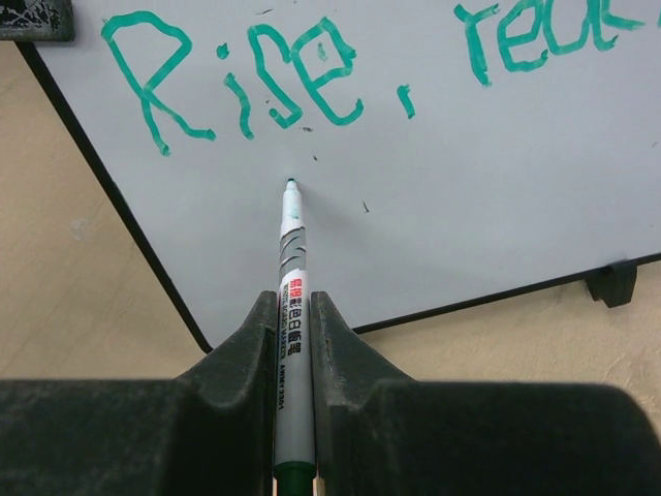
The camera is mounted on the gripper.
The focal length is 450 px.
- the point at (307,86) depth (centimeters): 18.0
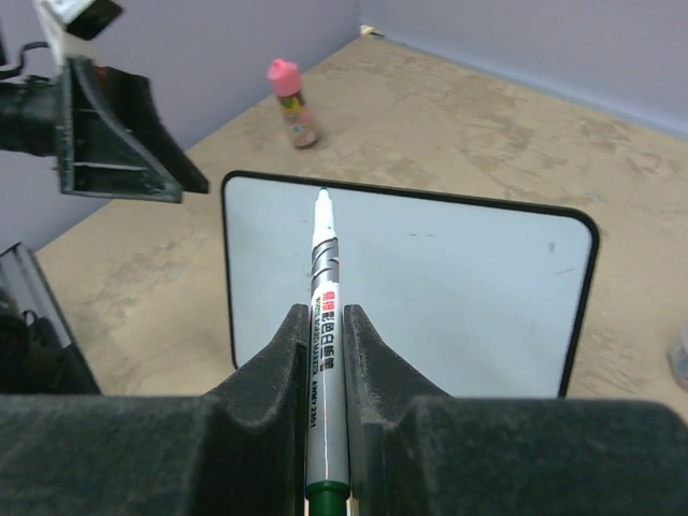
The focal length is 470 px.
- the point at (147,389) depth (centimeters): 51.0
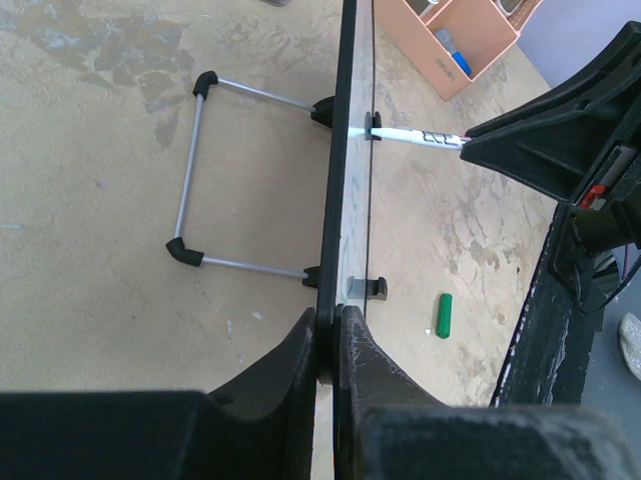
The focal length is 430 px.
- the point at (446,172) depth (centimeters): 47.3
